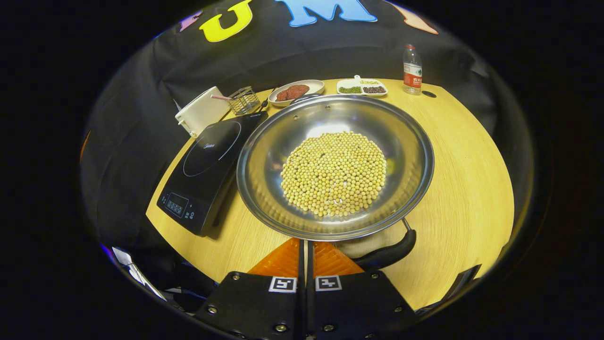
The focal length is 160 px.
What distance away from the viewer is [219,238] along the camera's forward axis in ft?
0.735

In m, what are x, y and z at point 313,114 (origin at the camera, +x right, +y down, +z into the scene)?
(0.018, -0.119, 0.249)

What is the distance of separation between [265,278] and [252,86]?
2.701 feet

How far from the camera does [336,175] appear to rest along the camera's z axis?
21.0 centimetres

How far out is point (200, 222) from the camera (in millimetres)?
194

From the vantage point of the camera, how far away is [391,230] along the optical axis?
0.162 m

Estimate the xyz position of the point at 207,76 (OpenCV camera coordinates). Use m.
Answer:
(-0.516, -0.595, 0.533)

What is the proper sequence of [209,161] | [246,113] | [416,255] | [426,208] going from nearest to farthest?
[416,255] → [426,208] → [209,161] → [246,113]

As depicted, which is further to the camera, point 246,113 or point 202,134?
point 246,113

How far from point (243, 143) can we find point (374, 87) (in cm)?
43.6

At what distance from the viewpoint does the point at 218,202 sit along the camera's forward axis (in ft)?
0.747

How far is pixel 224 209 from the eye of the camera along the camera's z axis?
26.3cm

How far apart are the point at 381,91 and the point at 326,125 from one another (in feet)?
0.924

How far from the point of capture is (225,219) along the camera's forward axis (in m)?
0.248

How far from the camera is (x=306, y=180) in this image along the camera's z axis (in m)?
0.219

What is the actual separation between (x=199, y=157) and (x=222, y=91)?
1.996 feet

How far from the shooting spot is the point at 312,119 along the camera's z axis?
0.831 ft

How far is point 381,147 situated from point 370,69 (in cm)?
48.9

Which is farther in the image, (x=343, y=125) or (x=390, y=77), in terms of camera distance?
(x=390, y=77)

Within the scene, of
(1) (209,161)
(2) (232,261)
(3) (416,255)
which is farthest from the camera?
(1) (209,161)

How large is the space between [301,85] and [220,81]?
492 millimetres

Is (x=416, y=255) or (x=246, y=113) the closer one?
(x=416, y=255)

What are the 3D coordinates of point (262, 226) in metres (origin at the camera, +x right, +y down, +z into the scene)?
(-0.065, 0.097, 0.223)
